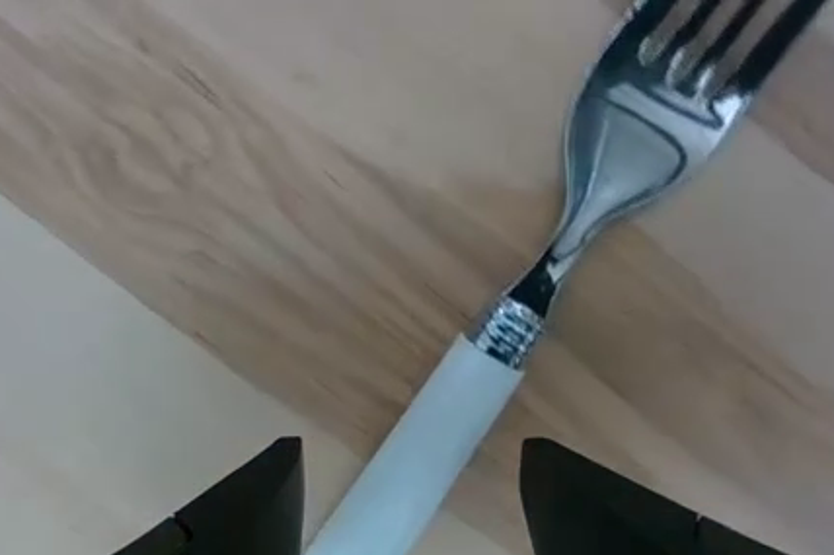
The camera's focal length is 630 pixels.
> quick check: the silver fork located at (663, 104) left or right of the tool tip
right
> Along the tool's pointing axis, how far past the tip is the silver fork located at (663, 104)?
1.4 cm
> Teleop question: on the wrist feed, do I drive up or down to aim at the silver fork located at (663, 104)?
up
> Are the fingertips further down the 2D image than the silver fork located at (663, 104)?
yes
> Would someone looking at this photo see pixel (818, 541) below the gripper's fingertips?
yes
